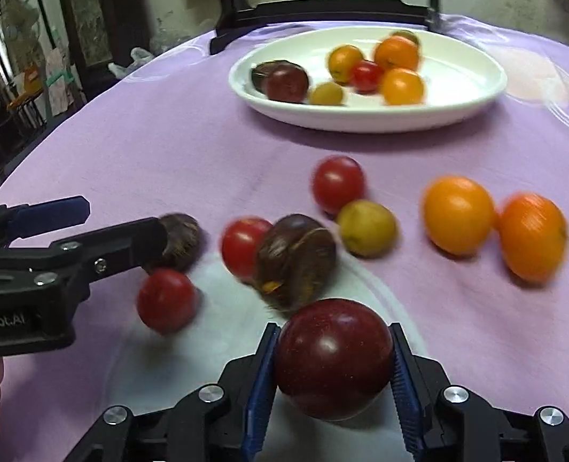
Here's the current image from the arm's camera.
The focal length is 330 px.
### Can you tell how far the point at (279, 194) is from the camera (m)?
0.202

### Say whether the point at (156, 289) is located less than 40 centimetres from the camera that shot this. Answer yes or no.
Yes

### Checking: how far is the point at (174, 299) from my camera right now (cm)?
14.3

